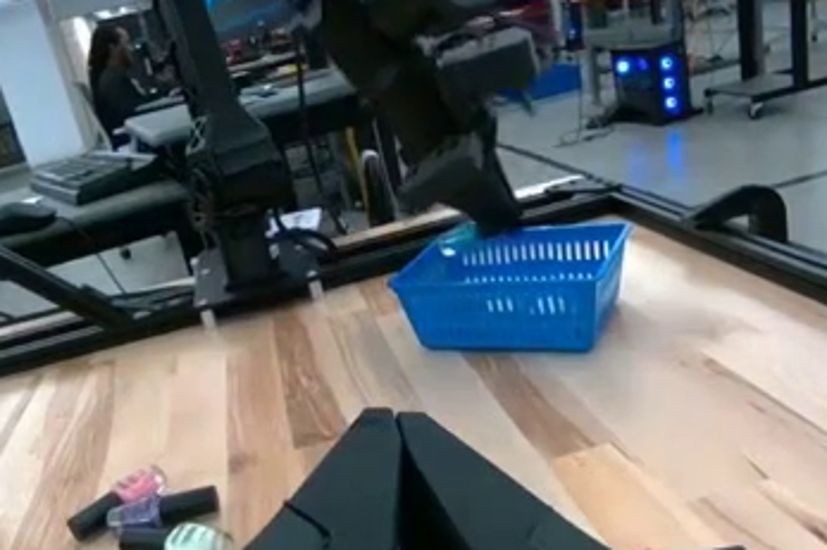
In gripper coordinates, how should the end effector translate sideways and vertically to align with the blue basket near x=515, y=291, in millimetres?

Right: 116mm, down: 115mm

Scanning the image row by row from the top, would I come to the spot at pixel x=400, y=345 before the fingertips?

Yes

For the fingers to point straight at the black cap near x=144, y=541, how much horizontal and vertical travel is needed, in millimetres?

Left: 108mm, down: 206mm

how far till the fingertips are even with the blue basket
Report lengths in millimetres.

393mm

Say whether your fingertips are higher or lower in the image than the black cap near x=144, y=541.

Higher

